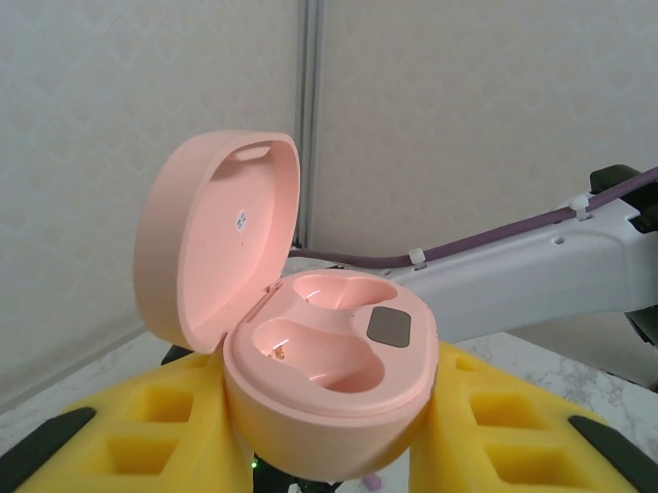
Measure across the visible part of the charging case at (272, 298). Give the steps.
Actual size ≈ 6.1 cm
Opposite edges: (164, 165), (399, 454)
Size in pixels = sqrt((399 - 164)^2 + (454 - 165)^2) = 372 px
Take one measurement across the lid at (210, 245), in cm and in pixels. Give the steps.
Actual size ≈ 3.9 cm
Opposite edges: (178, 344), (249, 131)
Size in pixels = sqrt((249 - 178)^2 + (344 - 131)^2) = 225 px
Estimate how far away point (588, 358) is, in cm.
70.0
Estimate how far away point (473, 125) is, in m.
0.670
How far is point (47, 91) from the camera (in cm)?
43.7
